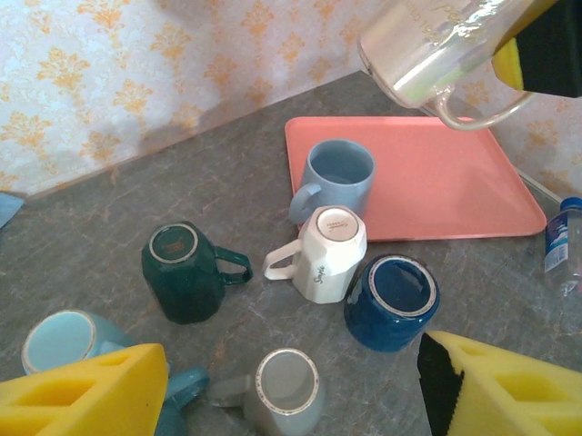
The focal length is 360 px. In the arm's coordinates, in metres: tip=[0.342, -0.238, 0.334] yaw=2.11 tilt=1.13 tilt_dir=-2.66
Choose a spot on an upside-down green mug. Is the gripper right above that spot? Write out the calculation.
Upside-down green mug: pixel (182, 267)
Going straight down, the gripper lands: below the image
Gap right in the image ≈ -0.084 m
Gap up in the image ≈ 0.147 m
Image right, in the arm's axes = (cos(yaw), sin(yaw)) = (cos(2.11), sin(2.11)) = (-0.513, 0.858)
Image up, in the arm's axes = (-sin(yaw), cos(yaw)) = (-0.858, -0.513)
Move = gap right · image right + gap up · image up = -0.084 · (-0.513, 0.858) + 0.147 · (-0.858, -0.513) = (-0.083, -0.147) m
New position = tip + move = (0.342, -0.238) + (-0.083, -0.147) = (0.259, -0.385) m
Length of the move = √((-0.083)² + (-0.147)²) = 0.169 m
Lined up (within 0.02 m)? 0.169 ≥ 0.02, so no
